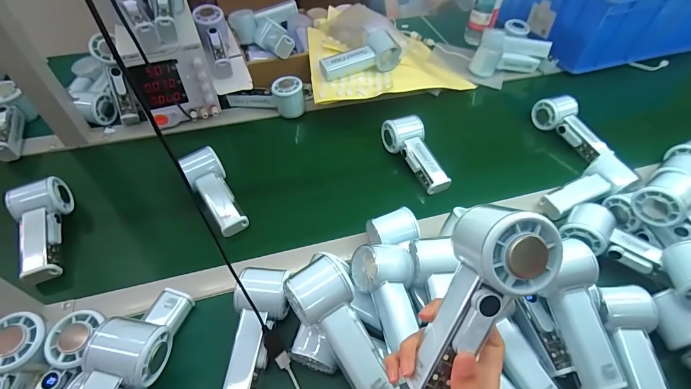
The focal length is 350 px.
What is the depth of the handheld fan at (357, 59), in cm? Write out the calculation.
Edges: (326, 80), (396, 41)
Real span ~ 15.2 cm
Apparent span = sqrt((396 - 326)**2 + (80 - 41)**2) = 80 px
Distance from the camera = focal length * real span / apparent span = 350 * 15.2 / 80 = 66.5 cm
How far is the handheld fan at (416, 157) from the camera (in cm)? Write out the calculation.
Edges: (395, 119), (433, 194)
Real span ~ 14.3 cm
Apparent span = sqrt((433 - 395)**2 + (194 - 119)**2) = 84 px
Distance from the camera = focal length * real span / apparent span = 350 * 14.3 / 84 = 59.6 cm
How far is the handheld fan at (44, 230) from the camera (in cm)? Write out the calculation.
Edges: (36, 181), (54, 278)
Real span ~ 13.7 cm
Apparent span = sqrt((54 - 36)**2 + (278 - 181)**2) = 99 px
Distance from the camera = focal length * real span / apparent span = 350 * 13.7 / 99 = 48.4 cm
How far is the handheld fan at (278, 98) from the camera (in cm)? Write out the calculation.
Edges: (225, 96), (304, 112)
Real span ~ 15.3 cm
Apparent span = sqrt((304 - 225)**2 + (112 - 96)**2) = 81 px
Distance from the camera = focal length * real span / apparent span = 350 * 15.3 / 81 = 66.1 cm
